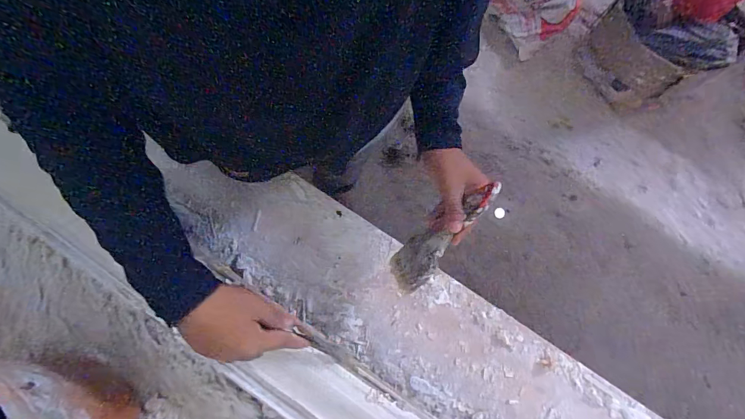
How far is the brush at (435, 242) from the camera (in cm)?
45.1
